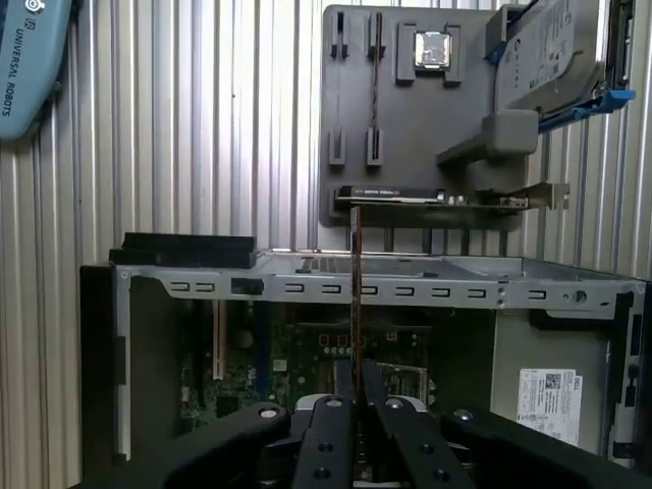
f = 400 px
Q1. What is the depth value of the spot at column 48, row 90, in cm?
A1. Depth: 36.8 cm.

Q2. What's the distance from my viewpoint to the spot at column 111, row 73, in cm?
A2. Its depth is about 39.2 cm.

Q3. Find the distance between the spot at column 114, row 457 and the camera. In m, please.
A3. Approximately 0.251 m.

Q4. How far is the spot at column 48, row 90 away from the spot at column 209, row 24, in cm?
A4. Estimated: 16.2 cm.

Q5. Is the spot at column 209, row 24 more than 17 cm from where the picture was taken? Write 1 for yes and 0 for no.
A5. 1

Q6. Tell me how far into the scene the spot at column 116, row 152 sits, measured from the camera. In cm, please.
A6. Somewhere near 40.1 cm.

